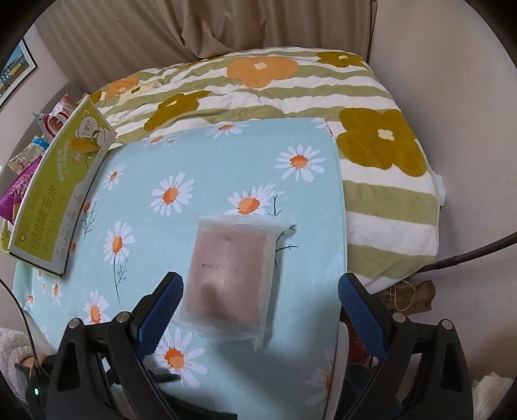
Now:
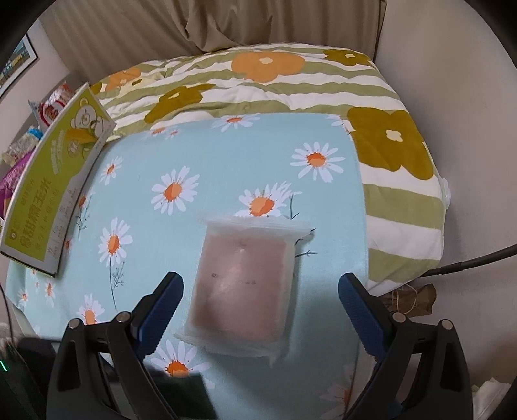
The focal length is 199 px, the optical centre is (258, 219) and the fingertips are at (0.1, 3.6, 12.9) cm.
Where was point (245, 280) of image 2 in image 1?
[230, 269]
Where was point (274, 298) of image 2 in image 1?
[256, 285]
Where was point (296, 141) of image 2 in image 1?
[281, 145]
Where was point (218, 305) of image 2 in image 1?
[208, 291]
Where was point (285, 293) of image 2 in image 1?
[266, 281]
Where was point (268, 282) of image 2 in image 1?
[250, 271]
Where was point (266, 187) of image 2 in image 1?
[252, 188]
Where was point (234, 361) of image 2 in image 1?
[223, 344]
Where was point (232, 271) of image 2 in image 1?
[218, 261]
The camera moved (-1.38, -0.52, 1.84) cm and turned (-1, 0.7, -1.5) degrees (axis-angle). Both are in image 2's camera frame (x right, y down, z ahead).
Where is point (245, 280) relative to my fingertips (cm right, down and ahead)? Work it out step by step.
Match in image 1: (230, 269)
Lens distortion: small
Corrected for the turn = (230, 269) rotated by (1, -0.7, 1.5) degrees = (226, 265)
Parallax in x = 226 − 245 = -19 px
Pixels from centre = 226 − 258 = -32 px
Depth = (focal length × move right − pixels from centre × move ahead) ÷ parallax = (199 × (-1.38) − (-32) × 1.84) ÷ (-19) = (-274.62 − (-58.88)) ÷ (-19) = -215.74 ÷ (-19) = 11.4 cm
Right of the camera = (x − centre x) × depth ÷ focal length = (245 − 258) × 11.4 ÷ 199 = -0.7 cm
Down from the camera = (y − centre y) × depth ÷ focal length = (280 − 219) × 11.4 ÷ 199 = 3.5 cm
Offset = (right, down, depth) − fingertips = (-0.7, 3.5, 11.4) − (0.1, 3.6, 12.9) = (-0.8, -0.1, -1.5) cm
Between the fingers? yes
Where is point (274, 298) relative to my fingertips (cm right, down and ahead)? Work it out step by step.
Match in image 1: (256, 285)
Lens distortion: small
Corrected for the turn = (256, 285) rotated by (1, -0.7, 1.5) degrees = (252, 281)
Parallax in x = 252 − 274 = -22 px
Pixels from centre = 252 − 258 = -6 px
Depth = (focal length × move right − pixels from centre × move ahead) ÷ parallax = (199 × (-1.38) − (-6) × 1.84) ÷ (-22) = (-274.62 − (-11.04)) ÷ (-22) = -263.58 ÷ (-22) = 12.0 cm
Right of the camera ≈ 1.0 cm
Down from the camera ≈ 5.1 cm
Offset = (right, down, depth) − fingertips = (1.0, 5.1, 12.0) − (0.1, 3.6, 12.9) = (0.9, 1.5, -0.9) cm
Between the fingers? maybe
